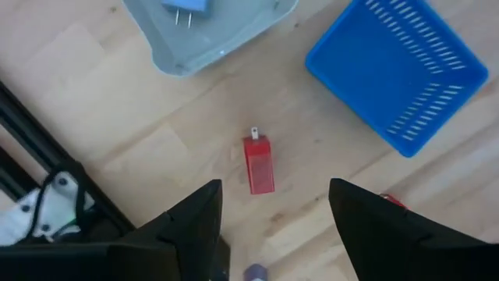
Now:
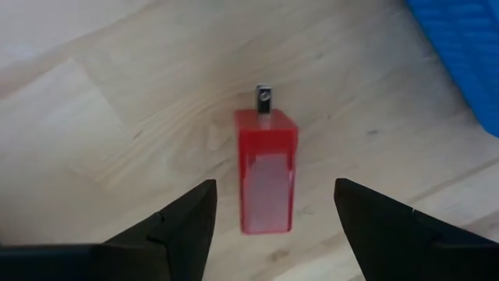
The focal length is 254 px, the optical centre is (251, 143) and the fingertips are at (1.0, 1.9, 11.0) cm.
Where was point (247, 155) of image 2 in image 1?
[249, 157]
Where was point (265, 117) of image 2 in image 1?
[256, 139]
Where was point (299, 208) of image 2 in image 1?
[285, 187]
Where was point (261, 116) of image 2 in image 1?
[254, 139]
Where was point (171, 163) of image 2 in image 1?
[213, 168]
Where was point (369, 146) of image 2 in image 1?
[316, 147]
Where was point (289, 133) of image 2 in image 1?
[267, 145]
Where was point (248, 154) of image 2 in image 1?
[249, 156]
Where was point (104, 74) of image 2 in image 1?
[180, 128]
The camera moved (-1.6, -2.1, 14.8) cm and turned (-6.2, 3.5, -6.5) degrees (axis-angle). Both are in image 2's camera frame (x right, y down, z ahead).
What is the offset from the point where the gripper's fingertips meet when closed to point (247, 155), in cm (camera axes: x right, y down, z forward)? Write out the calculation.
Same point in image 1: (249, 157)
Lens distortion: small
With the camera's turn undone = (249, 157) rotated by (6.2, -3.5, 6.5) degrees = (233, 128)
Parallax in y = 128 - 155 = -27 px
Pixels from centre = 128 - 143 = -15 px
Depth = (focal length · move down - pixels from centre · move ahead) / parallax = (254 · (-2.1) - (-15) · 14.8) / (-27) = (-533.4 - (-222)) / (-27) = -311.4 / (-27) = 11.5 cm
Right of the camera = (x - centre x) · depth / focal length = (247 - 251) · 11.5 / 254 = -0.2 cm
Down from the camera = (y - centre y) · depth / focal length = (155 - 143) · 11.5 / 254 = 0.5 cm
From the fingertips = (right, down, depth) - fingertips = (-0.2, 0.5, 11.5) - (1.0, 1.9, 11.0) = (-1.2, -1.4, 0.5) cm
Is that point where the fingertips would close? maybe
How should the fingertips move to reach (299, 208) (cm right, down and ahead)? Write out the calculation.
Same point in image 1: (285, 187)
Lens distortion: small
With the camera's turn undone = (285, 187) rotated by (6.2, -3.5, 6.5) degrees = (265, 162)
Parallax in y = 162 - 208 = -46 px
Pixels from centre = 162 - 143 = 19 px
Depth = (focal length · move down - pixels from centre · move ahead) / parallax = (254 · (-2.1) - 19 · 14.8) / (-46) = (-533.4 - 281.2) / (-46) = -814.6 / (-46) = 17.7 cm
Right of the camera = (x - centre x) · depth / focal length = (299 - 251) · 17.7 / 254 = 3.3 cm
Down from the camera = (y - centre y) · depth / focal length = (208 - 143) · 17.7 / 254 = 4.5 cm
From the fingertips = (right, down, depth) - fingertips = (3.3, 4.5, 17.7) - (1.0, 1.9, 11.0) = (2.3, 2.6, 6.7) cm
Is that point where the fingertips would close? no
